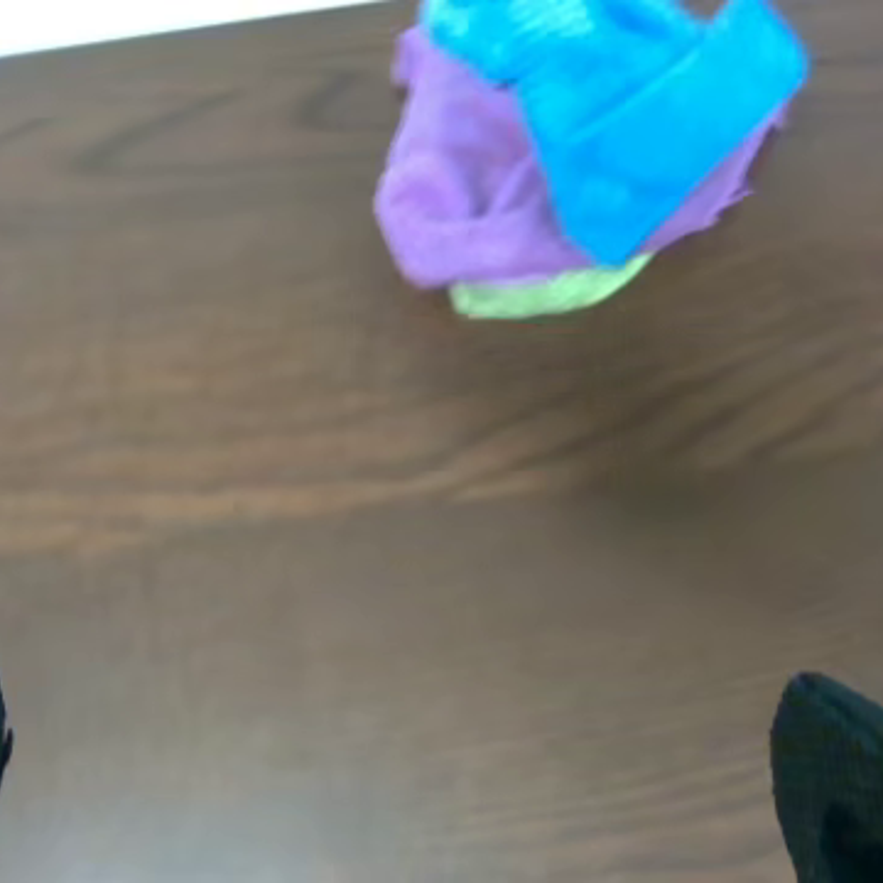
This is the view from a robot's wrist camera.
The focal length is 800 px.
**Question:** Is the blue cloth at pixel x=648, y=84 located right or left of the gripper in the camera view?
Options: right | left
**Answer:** right

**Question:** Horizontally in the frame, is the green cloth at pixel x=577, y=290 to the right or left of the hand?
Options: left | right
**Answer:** right

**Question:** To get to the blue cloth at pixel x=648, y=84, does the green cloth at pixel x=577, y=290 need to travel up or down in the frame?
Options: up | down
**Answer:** up

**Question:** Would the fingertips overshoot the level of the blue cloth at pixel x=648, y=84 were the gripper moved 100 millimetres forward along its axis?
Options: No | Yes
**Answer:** No

